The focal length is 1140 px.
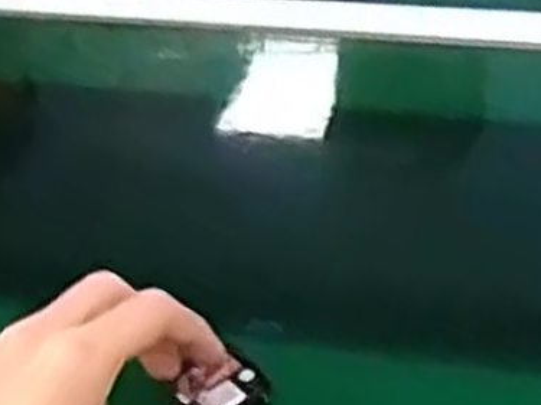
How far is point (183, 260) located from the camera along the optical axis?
6.276ft

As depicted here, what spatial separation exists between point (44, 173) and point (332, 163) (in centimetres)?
51.8

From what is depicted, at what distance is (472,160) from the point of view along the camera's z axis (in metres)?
1.285

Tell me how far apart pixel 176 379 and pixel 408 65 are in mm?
794

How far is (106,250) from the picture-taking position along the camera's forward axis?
70.26 inches

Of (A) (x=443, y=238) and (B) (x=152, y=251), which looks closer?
(A) (x=443, y=238)

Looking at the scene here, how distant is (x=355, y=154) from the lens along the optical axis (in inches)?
49.93

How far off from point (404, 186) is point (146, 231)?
657 millimetres

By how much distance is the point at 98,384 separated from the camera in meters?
0.426

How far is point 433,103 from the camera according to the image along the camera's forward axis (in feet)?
4.125

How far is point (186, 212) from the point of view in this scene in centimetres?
189.4

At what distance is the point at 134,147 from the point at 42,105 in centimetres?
23.5

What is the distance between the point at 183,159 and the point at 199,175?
0.047 meters

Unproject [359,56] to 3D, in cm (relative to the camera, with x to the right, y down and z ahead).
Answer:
(10.0, -16.3, 126.6)

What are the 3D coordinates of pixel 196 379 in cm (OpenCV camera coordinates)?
(-3.2, 8.0, 52.4)

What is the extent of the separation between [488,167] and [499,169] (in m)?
0.014

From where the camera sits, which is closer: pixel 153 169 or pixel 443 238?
pixel 443 238

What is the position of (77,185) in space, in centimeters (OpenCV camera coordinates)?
(-27.3, -2.6, 169.3)

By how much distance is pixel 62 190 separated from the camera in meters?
1.666

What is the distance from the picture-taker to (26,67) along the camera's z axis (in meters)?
1.495
